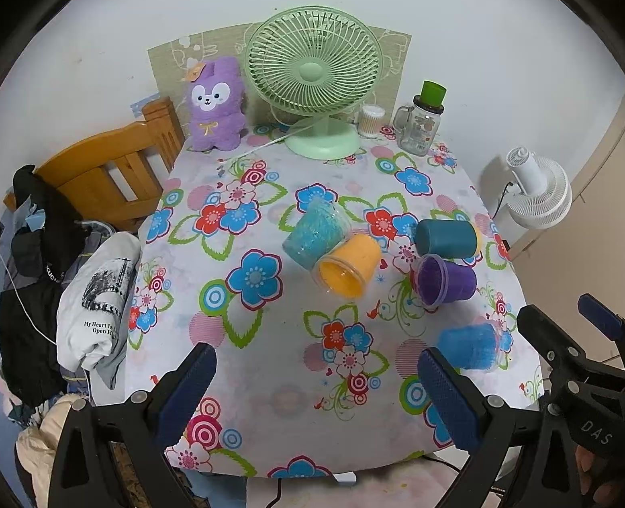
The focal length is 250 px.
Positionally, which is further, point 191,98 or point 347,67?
point 191,98

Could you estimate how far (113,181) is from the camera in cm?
59.4

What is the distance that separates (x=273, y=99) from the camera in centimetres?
36.9

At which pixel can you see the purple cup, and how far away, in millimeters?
(445, 281), 285 millimeters

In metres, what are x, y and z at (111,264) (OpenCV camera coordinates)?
(-0.512, 0.013, 0.476)

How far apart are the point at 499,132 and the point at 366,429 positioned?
36.38 inches

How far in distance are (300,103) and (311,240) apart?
0.794 feet

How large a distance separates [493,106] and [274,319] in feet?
2.777

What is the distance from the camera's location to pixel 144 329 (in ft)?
0.998

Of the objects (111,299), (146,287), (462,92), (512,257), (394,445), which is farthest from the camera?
(512,257)

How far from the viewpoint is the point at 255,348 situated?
0.996 ft

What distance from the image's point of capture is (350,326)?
323mm

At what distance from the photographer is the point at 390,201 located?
44.4 cm

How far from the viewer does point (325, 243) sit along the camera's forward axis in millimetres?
333

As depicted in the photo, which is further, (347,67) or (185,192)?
(185,192)

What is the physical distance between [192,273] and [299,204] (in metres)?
0.217

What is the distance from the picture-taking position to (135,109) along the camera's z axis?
439 millimetres

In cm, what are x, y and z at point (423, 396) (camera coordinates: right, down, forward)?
(15.2, 19.1, 27.0)
